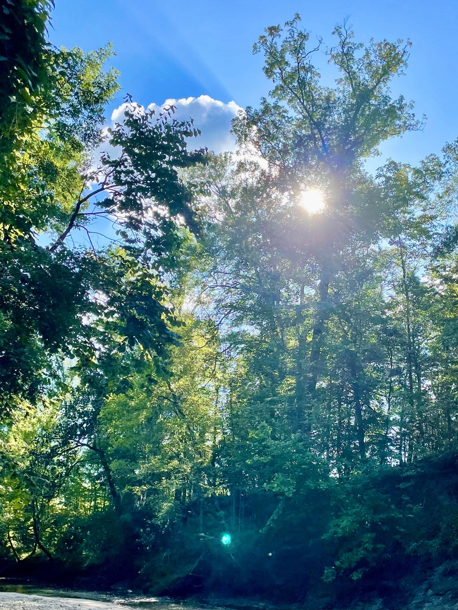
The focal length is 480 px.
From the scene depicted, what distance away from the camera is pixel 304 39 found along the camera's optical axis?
25.0 metres

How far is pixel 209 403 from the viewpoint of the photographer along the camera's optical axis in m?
25.0

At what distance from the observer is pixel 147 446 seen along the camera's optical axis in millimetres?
24351

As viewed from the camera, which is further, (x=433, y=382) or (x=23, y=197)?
(x=433, y=382)

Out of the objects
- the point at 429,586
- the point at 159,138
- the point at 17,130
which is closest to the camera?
the point at 17,130

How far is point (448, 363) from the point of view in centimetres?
1960

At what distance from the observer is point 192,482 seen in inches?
941

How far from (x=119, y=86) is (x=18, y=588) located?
23619 millimetres

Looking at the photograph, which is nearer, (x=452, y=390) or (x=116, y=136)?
(x=116, y=136)

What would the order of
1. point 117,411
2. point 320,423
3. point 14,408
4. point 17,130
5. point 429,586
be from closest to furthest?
point 17,130 < point 14,408 < point 429,586 < point 320,423 < point 117,411

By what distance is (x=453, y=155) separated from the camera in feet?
91.4

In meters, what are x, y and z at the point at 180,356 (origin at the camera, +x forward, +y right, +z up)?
(24.67, -2.42, -2.70)

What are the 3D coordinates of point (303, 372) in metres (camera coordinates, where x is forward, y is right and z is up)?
(24.13, 3.85, -3.51)

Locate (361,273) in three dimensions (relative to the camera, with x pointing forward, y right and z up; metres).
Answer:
(24.73, 6.90, 1.54)

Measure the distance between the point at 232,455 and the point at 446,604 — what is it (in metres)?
11.5

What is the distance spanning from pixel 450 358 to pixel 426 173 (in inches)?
444

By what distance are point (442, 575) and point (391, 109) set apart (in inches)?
839

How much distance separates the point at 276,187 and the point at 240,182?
221cm

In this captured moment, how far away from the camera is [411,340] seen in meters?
25.7

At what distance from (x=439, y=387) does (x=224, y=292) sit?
40.7 feet

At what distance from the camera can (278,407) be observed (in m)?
23.2

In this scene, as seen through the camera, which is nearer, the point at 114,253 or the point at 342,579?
the point at 114,253

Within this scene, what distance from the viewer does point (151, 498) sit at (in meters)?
24.5
